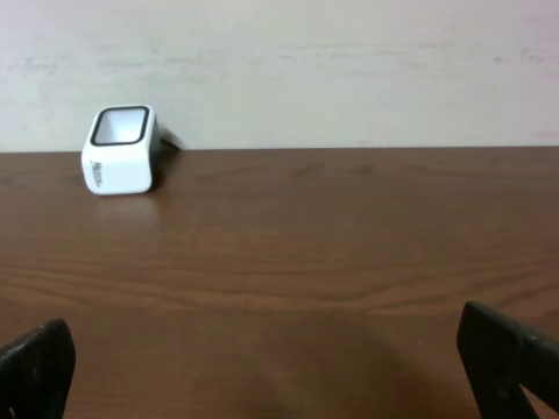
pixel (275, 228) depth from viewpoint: 43.1 cm
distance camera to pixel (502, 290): 34.7 cm
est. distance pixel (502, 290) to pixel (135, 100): 54.2 cm
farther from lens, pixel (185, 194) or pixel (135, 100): pixel (135, 100)
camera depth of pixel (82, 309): 32.5 cm
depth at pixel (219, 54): 53.8 cm
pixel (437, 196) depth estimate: 49.1 cm
